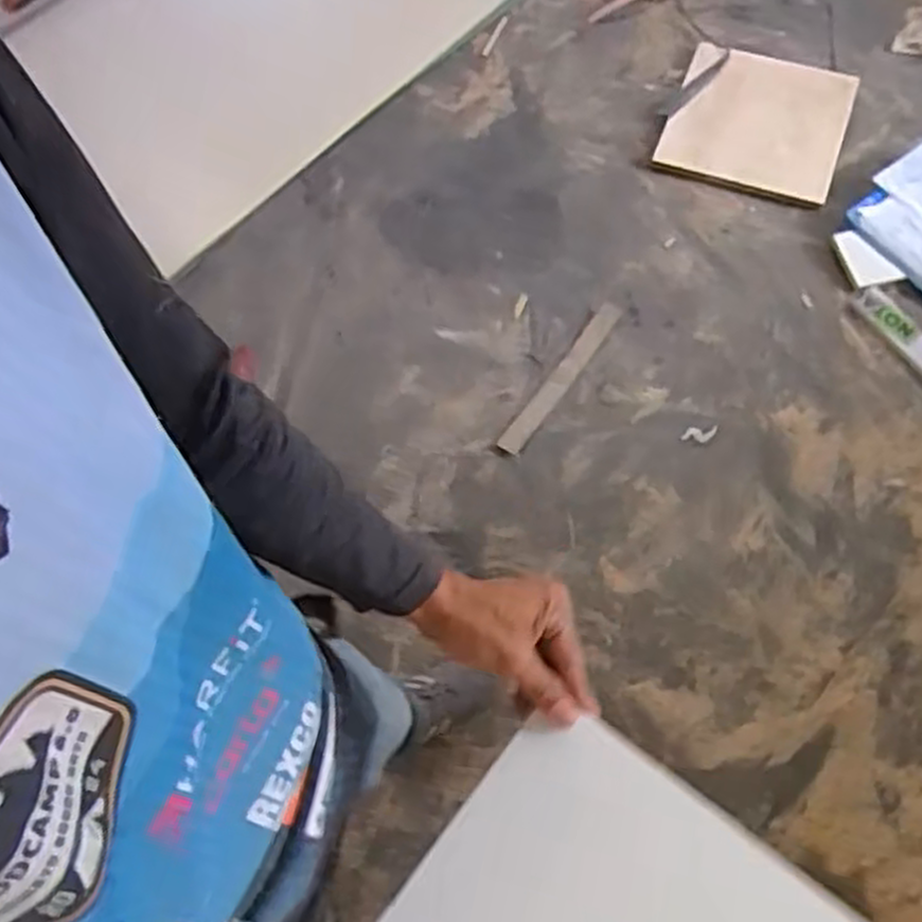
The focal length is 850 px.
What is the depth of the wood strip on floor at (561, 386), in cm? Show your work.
Endpoints: (616, 306), (504, 452)
True size ~ 36.1 cm
Apparent size = sqrt((616 - 504)**2 + (452 - 306)**2) = 184 px
Distance from the camera = focal length * true size / apparent size = 850 * 36.1 / 184 = 166.8 cm
